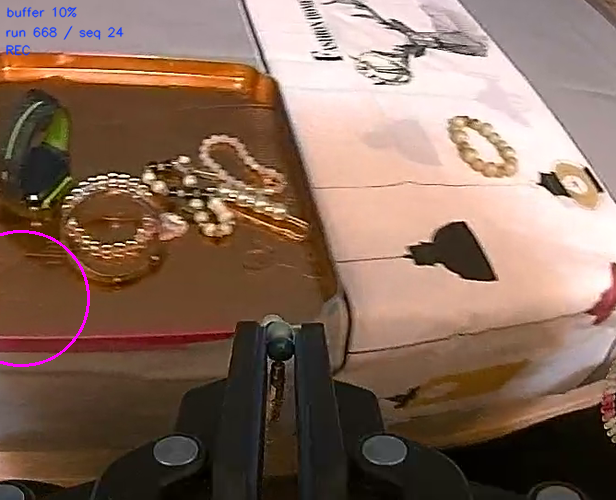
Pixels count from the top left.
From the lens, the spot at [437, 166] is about 46 centimeters away.
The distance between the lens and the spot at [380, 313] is 36 centimeters.
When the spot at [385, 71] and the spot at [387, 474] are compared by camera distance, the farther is the spot at [385, 71].
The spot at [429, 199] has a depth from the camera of 43 centimeters.
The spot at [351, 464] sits 8 centimeters from the camera.
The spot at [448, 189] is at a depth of 45 centimeters.
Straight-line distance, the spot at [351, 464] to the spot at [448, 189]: 39 centimeters.
